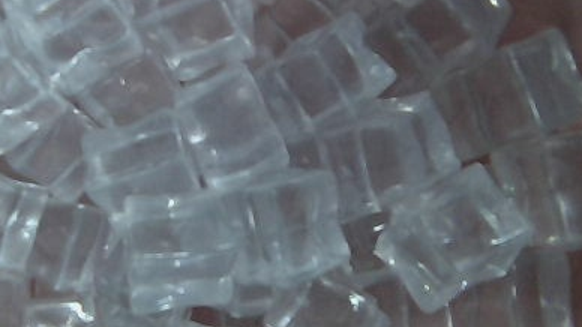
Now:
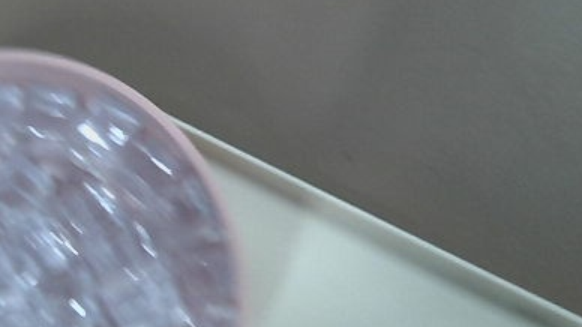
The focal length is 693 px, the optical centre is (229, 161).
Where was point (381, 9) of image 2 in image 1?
out of view
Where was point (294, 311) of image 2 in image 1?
hidden
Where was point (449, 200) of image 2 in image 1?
out of view
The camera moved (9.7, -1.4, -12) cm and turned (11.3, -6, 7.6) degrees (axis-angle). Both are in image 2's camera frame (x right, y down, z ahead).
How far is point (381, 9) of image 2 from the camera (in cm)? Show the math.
Same point in image 1: out of view, so can't triangulate
Estimated depth: about 32.7 cm
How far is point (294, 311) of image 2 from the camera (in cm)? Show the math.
Same point in image 1: hidden, so can't triangulate
Estimated depth: about 31.1 cm
